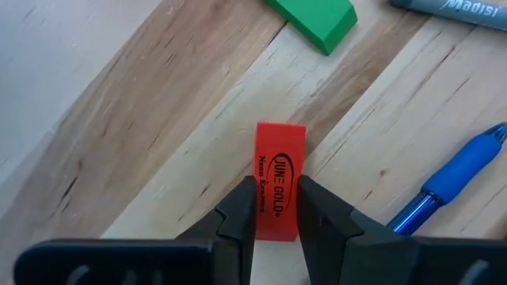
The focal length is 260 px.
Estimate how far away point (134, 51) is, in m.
0.096
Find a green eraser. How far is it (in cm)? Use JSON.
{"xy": [318, 18], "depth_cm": 9.4}
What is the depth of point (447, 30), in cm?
10.1
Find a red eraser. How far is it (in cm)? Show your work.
Location: (279, 158)
Endpoints: (273, 240), (281, 122)
Size in pixels = √((281 − 273)² + (240 − 122)²) = 118 px
Physical size ≈ 4.5 cm
Distance = focal length × physical size ÷ size in pixels = 260 × 4.5 ÷ 118 = 9.9 cm
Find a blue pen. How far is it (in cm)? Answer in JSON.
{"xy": [451, 178], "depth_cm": 9.9}
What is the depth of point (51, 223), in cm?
10.0
